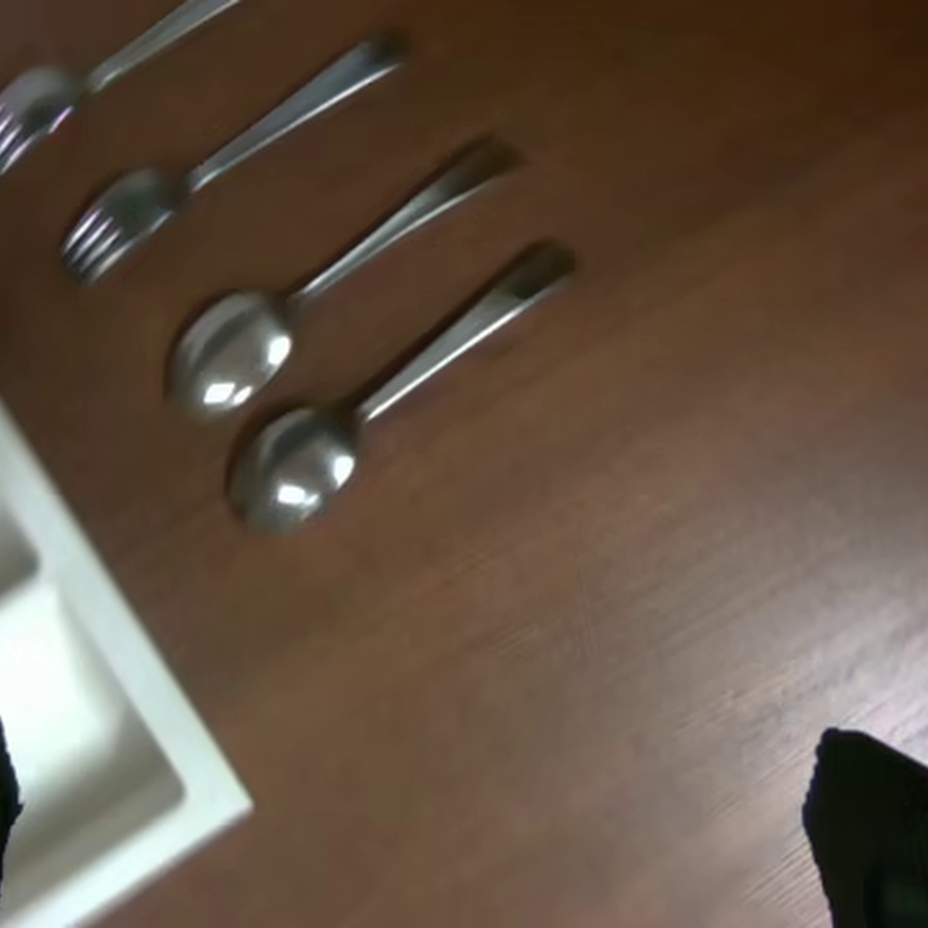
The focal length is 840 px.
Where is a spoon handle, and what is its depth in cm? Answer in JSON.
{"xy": [540, 271], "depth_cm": 37.6}
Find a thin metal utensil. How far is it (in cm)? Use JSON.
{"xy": [137, 204], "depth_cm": 37.8}
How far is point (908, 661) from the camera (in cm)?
36.1
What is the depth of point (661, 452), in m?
0.369
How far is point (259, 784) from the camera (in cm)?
35.6
